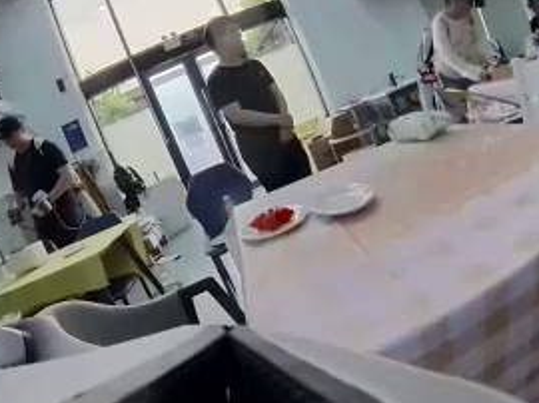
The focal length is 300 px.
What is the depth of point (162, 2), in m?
4.349
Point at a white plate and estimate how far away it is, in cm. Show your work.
Position in the image: (352, 198)
Edges: (312, 211), (371, 191)
Span in pixels = sqrt((371 - 312)^2 + (211 - 191)^2) = 62 px
Actual span: about 12.0 cm
Depth = focal length * actual span / span in pixels = 300 * 12.0 / 62 = 58.1 cm
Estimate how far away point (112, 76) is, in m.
4.241
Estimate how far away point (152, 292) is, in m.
1.790
